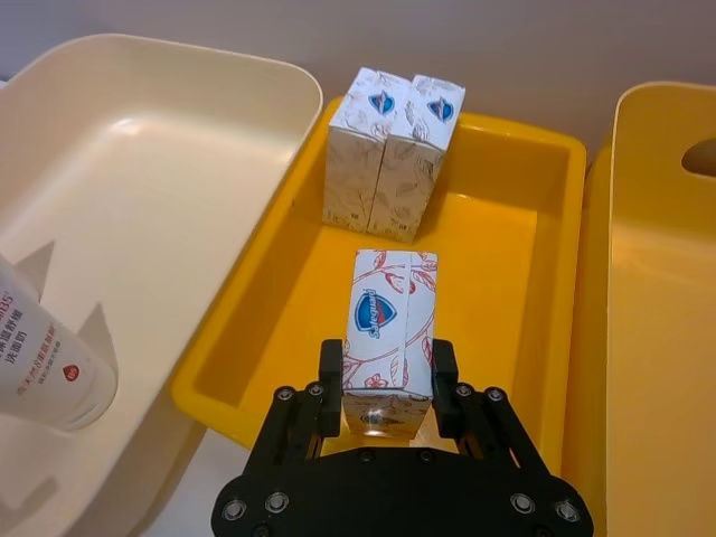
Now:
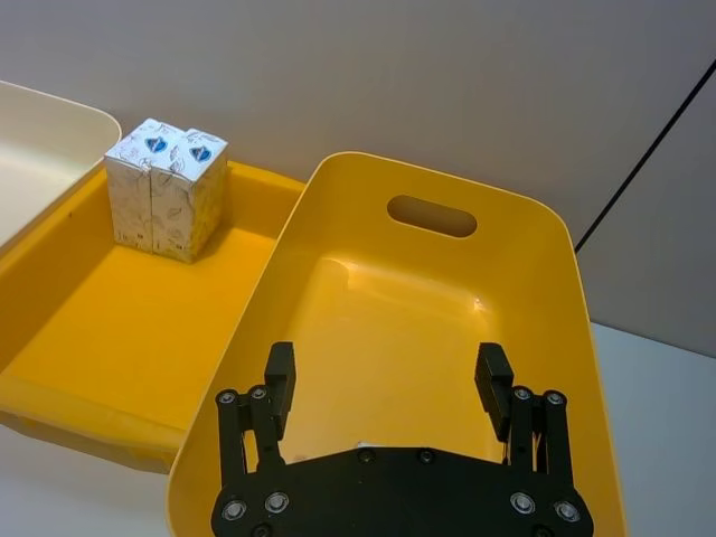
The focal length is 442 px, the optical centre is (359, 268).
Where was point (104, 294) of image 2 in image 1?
[325, 289]
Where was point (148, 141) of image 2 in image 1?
[372, 100]
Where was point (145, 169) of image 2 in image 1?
[381, 139]
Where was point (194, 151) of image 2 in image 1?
[432, 107]
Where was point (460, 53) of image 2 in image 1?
out of view
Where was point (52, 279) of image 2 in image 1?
[278, 280]
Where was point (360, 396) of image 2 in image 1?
[659, 416]
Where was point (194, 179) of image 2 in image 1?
[444, 147]
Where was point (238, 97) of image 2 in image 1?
[481, 22]
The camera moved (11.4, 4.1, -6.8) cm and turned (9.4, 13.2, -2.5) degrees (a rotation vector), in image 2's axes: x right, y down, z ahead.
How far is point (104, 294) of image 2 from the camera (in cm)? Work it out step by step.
Match in image 1: (325, 289)
Lens distortion: small
Without the rotation = (325, 289) rotated by (-9.4, -13.2, 2.5) degrees = (214, 362)
Parallax in x = 214 - 104 = 110 px
Pixels from centre = 214 - 359 = -145 px
Depth = (focal length × move right - pixels from centre × move ahead) / parallax = (442 × 11.4 - (-145) × (-6.8)) / 110 = (5038.8 - 986) / 110 = 4052.8 / 110 = 36.8 cm
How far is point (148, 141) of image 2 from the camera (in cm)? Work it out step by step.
Match in image 1: (372, 100)
Lens distortion: small
Without the rotation = (372, 100) rotated by (-9.4, -13.2, 2.5) degrees = (276, 175)
Parallax in x = 276 - 148 = 128 px
Pixels from centre = 276 - 359 = -83 px
Depth = (focal length × move right - pixels from centre × move ahead) / parallax = (442 × 11.4 - (-83) × (-6.8)) / 128 = (5038.8 - 564.4) / 128 = 4474.4 / 128 = 35.0 cm
